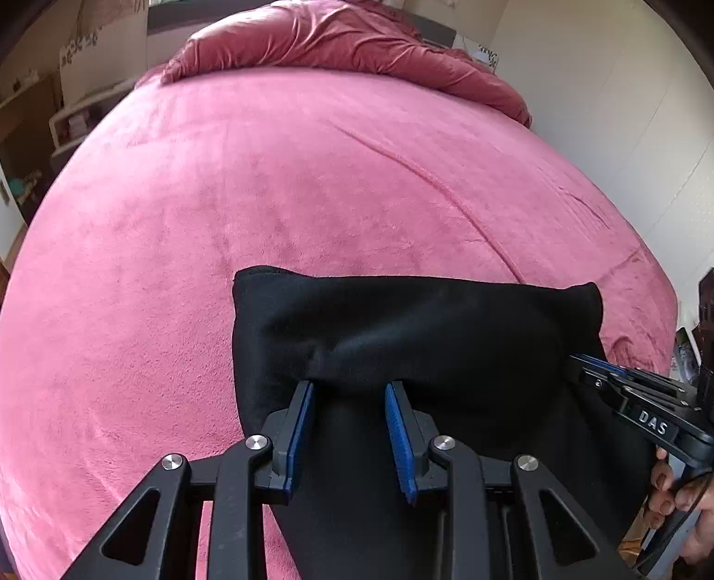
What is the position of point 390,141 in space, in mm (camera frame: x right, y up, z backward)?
(50, 221, -381)

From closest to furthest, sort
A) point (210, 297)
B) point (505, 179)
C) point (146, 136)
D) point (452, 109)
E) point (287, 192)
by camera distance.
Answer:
point (210, 297) → point (287, 192) → point (146, 136) → point (505, 179) → point (452, 109)

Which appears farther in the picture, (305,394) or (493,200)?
(493,200)

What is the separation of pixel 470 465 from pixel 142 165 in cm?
41.9

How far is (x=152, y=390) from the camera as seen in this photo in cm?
13.2

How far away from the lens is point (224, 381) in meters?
0.147

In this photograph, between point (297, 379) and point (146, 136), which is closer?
point (297, 379)

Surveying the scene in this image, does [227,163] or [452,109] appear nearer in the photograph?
[227,163]

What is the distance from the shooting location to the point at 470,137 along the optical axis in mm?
527

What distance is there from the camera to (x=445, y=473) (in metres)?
0.064

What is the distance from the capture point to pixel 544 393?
16.0 cm

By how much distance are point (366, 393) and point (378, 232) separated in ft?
0.515

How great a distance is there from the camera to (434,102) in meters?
0.687

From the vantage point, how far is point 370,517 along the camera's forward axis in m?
0.098

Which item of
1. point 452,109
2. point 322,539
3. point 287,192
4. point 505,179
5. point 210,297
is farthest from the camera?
point 452,109

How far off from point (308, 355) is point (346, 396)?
2.6cm

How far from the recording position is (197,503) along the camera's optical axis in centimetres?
5.4

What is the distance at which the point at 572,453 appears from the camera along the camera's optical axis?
147 mm

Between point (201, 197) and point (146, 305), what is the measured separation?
0.410 ft

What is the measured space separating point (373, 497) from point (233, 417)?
0.087 m

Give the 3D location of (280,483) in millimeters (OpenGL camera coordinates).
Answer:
(-20, -51, -61)

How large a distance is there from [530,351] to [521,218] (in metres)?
0.265

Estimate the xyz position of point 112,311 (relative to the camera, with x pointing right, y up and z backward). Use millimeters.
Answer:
(-179, -11, -152)
